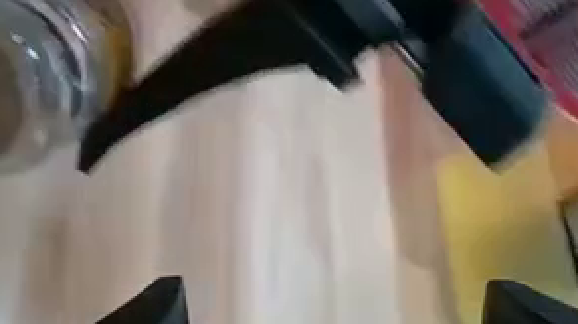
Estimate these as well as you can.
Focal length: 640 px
(1) What's the depth to pixel column 187, row 141?
(a) 256 millimetres
(b) 161 millimetres
Solution: a
(2) how far away is pixel column 339, row 309 from the camera in this shot
(a) 276 millimetres
(b) 152 millimetres
Solution: a
(3) Say the depth of pixel column 438, row 186.
(a) 368 millimetres
(b) 215 millimetres
(c) 631 millimetres
Solution: a
(4) Let me know whether pixel column 325, row 249 is farther from the camera than 600 millimetres.
(a) No
(b) Yes
Solution: a
(5) what's the real distance pixel column 339, row 309 to pixel column 325, row 249
(a) 44 millimetres
(b) 27 millimetres
Solution: b
(6) the depth at pixel column 288, row 170?
(a) 71 millimetres
(b) 143 millimetres
(c) 288 millimetres
Solution: c
(7) Guess how far pixel column 452, row 151 is from the lens.
(a) 397 millimetres
(b) 722 millimetres
(c) 218 millimetres
(d) 120 millimetres
Solution: a
